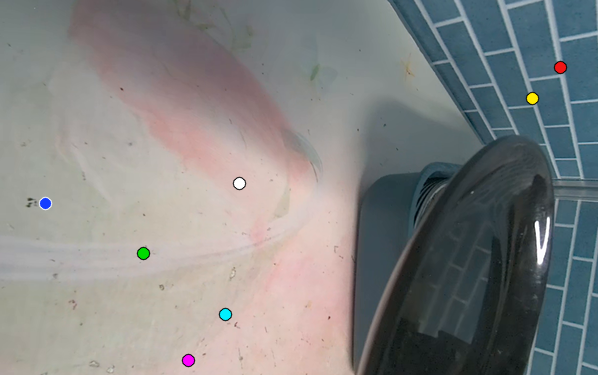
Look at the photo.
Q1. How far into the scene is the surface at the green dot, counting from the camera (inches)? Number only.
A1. 8.2

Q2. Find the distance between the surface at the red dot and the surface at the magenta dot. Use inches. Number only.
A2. 19.1

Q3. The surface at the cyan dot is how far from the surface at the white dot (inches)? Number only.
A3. 3.4

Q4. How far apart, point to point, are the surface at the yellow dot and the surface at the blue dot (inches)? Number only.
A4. 21.3

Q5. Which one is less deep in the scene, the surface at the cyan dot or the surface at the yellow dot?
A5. surface at the cyan dot

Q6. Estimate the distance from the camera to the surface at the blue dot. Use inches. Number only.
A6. 7.1

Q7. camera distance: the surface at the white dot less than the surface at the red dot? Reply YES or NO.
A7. YES

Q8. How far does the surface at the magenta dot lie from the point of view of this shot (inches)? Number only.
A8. 8.8

